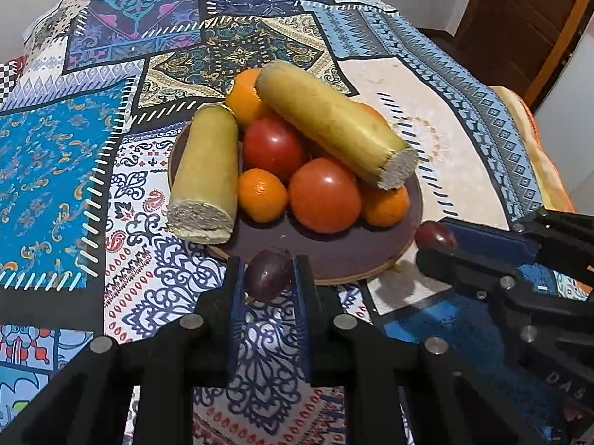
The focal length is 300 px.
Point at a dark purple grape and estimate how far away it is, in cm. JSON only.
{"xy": [270, 269], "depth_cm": 11.7}
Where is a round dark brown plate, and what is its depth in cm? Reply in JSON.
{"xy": [362, 251], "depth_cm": 18.6}
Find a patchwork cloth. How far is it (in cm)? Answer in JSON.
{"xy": [51, 247], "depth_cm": 16.8}
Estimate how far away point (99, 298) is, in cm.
15.7
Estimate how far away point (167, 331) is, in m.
0.073
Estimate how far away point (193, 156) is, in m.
0.168
